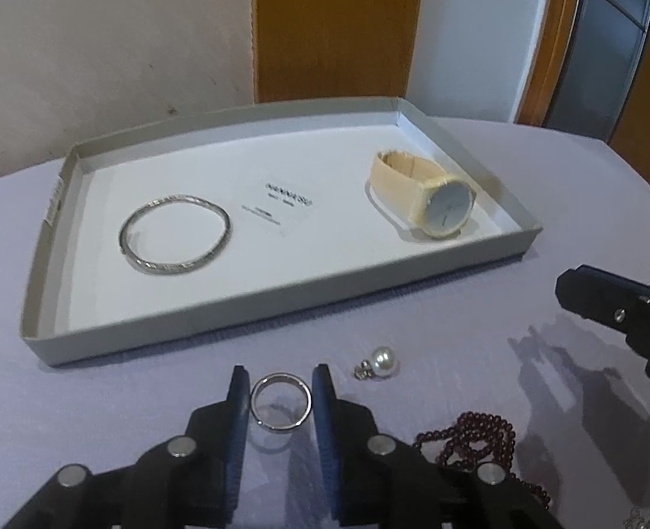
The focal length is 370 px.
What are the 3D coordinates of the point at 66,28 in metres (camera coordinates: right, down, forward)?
(-0.218, -0.218, 0.210)

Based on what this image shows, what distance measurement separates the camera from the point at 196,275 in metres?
0.19

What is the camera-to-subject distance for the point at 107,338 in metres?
0.14

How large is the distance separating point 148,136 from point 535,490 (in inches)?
13.51

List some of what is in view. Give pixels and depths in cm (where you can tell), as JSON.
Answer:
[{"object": "silver bangle", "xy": [175, 240]}, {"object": "dark red bead necklace", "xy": [478, 442]}, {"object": "pearl earring", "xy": [379, 364], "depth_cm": 16.2}, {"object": "silver ring", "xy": [281, 401]}, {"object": "shallow grey tray", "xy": [45, 281], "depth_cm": 15.5}, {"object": "cream-strapped watch", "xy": [432, 194], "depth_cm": 20.0}]

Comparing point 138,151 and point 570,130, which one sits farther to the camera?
point 570,130

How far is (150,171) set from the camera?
25.1 cm

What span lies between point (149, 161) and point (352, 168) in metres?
0.16

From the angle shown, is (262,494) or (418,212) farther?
(418,212)

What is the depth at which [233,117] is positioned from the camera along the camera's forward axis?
278 mm

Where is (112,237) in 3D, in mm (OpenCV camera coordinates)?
(-133, -19, 201)

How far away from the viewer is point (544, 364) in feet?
0.56

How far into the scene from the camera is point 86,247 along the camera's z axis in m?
0.19

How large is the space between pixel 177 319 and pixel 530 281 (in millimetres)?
210

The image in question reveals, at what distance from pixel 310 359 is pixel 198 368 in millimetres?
51

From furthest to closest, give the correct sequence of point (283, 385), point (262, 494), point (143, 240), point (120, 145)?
1. point (120, 145)
2. point (143, 240)
3. point (283, 385)
4. point (262, 494)

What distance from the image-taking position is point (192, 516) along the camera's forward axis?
0.06 m

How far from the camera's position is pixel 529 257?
9.00 inches
